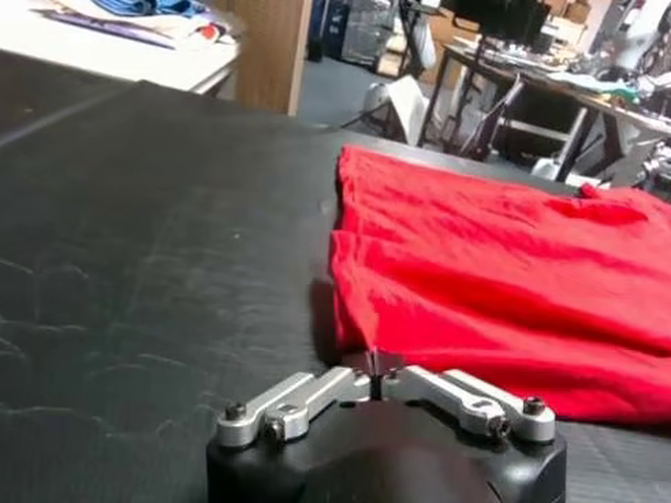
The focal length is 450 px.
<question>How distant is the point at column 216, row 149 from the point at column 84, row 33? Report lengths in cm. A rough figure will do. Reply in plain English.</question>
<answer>From the point at column 84, row 33 to the point at column 216, row 149 it is 45 cm.</answer>
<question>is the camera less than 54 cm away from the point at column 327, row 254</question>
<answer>Yes</answer>
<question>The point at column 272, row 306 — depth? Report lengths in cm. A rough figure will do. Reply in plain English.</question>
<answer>The z-distance from the camera to the point at column 272, row 306 is 24 cm.</answer>
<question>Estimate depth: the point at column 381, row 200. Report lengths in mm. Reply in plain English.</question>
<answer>Seen from the camera, the point at column 381, row 200 lies at a depth of 382 mm.</answer>
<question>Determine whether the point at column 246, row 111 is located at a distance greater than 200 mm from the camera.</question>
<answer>Yes</answer>
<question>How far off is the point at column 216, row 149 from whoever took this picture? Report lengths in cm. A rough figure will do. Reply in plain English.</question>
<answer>The distance from the camera to the point at column 216, row 149 is 41 cm.</answer>
